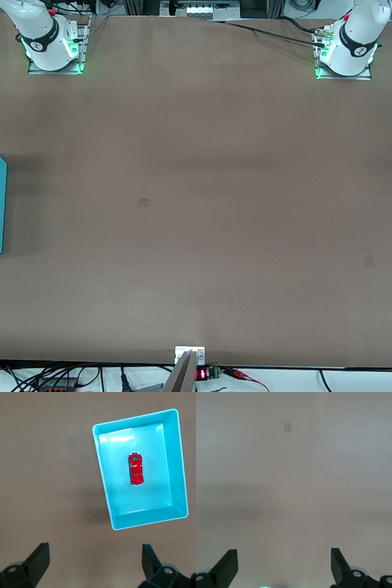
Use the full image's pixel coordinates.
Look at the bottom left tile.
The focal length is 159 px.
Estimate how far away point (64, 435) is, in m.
0.539
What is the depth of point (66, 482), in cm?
56.8
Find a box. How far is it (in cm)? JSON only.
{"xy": [178, 465], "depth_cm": 47.5}
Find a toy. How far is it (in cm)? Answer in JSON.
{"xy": [136, 468], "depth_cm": 51.9}
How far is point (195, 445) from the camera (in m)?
0.541
